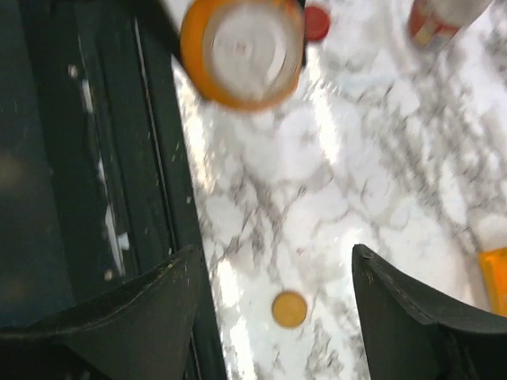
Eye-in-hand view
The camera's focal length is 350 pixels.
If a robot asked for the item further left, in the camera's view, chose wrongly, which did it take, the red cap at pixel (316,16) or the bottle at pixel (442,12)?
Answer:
the bottle
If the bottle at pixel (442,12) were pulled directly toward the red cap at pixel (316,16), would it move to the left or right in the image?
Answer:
left
